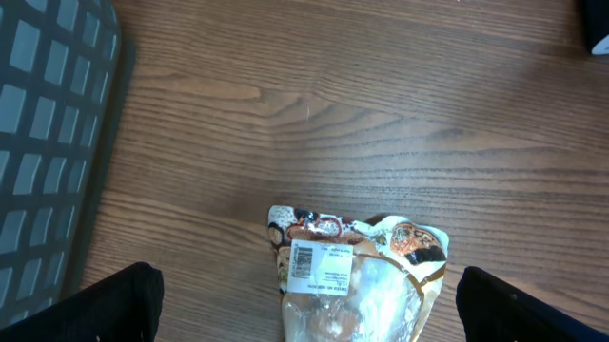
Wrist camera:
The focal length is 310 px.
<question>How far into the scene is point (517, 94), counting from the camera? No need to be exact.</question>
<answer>Estimated at 28 centimeters.</answer>
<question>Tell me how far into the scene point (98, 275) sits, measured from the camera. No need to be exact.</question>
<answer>I'd estimate 28 centimeters.</answer>
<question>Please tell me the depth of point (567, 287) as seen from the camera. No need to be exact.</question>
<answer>Depth: 26 centimeters.</answer>
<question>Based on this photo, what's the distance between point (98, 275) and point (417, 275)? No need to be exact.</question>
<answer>The distance is about 28 centimeters.</answer>
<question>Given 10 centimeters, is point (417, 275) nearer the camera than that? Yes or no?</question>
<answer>No</answer>
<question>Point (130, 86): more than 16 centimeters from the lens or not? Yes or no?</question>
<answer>Yes</answer>
